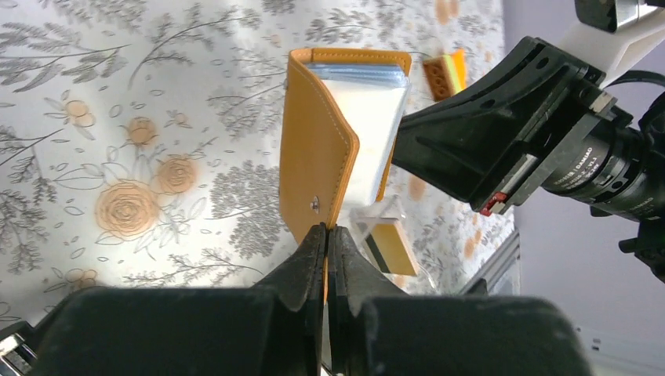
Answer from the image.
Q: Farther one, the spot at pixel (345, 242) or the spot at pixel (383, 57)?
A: the spot at pixel (383, 57)
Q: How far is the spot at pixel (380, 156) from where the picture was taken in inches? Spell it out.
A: eight inches
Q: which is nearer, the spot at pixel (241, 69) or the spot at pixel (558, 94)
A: the spot at pixel (558, 94)
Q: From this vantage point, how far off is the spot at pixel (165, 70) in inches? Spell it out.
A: ten inches
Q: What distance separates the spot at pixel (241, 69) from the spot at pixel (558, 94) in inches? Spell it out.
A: nine inches
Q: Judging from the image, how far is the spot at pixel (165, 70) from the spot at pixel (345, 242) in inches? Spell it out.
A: eight inches
